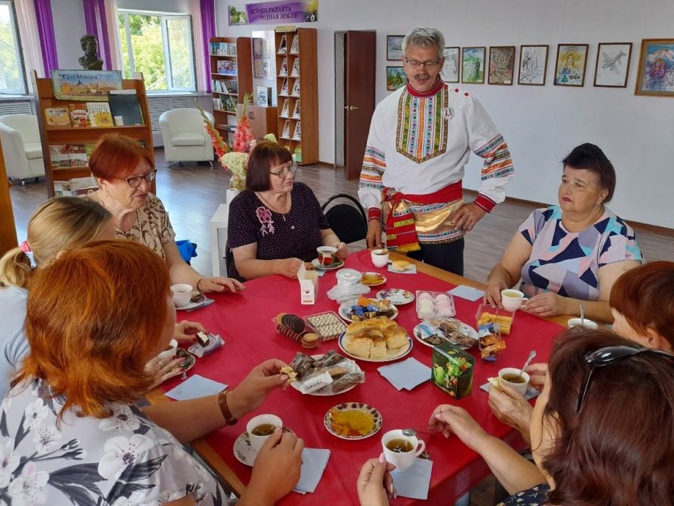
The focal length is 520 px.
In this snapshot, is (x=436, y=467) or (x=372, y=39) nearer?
(x=436, y=467)

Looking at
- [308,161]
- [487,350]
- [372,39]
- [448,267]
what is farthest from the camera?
[308,161]

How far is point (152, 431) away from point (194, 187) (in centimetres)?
720

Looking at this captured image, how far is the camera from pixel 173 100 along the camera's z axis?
1071 cm

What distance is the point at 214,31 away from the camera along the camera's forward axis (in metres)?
10.9

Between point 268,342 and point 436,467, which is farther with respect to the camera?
point 268,342

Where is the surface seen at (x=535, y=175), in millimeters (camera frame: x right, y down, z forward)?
(2558, -994, 6570)

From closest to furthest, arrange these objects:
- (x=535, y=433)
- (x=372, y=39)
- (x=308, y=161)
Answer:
1. (x=535, y=433)
2. (x=372, y=39)
3. (x=308, y=161)

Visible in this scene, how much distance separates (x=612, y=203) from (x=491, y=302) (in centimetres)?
485

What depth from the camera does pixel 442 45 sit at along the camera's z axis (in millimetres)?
2527

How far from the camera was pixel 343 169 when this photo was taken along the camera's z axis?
907cm

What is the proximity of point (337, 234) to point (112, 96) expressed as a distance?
11.4ft

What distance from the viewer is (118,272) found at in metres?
0.94

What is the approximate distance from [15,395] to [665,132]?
6184 mm

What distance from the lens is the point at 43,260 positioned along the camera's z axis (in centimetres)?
153

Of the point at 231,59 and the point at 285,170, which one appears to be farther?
the point at 231,59

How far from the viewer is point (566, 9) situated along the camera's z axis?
5795mm

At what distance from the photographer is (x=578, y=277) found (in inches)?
82.4

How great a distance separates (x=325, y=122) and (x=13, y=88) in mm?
5330

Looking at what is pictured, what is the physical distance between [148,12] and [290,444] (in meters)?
10.8

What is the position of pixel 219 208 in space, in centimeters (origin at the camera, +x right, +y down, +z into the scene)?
(-94, -36, 418)

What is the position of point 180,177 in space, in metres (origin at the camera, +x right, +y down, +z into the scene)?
(-2.53, -1.22, 8.49)

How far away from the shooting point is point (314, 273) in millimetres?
2031
